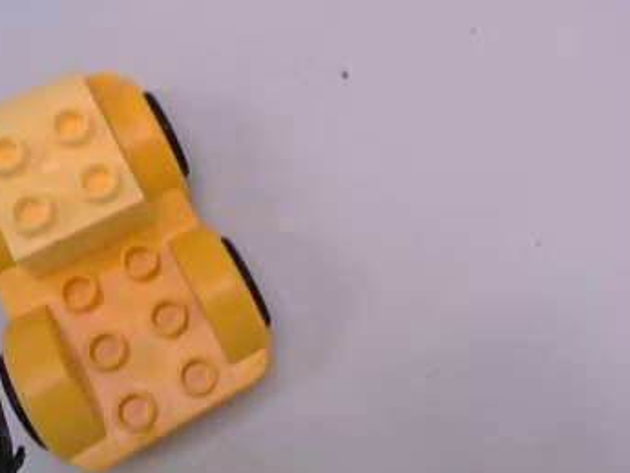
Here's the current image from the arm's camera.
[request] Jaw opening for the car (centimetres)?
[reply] 5.1
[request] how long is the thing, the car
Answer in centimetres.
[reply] 8.9
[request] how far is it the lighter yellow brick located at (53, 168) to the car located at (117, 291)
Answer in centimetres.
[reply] 3.4
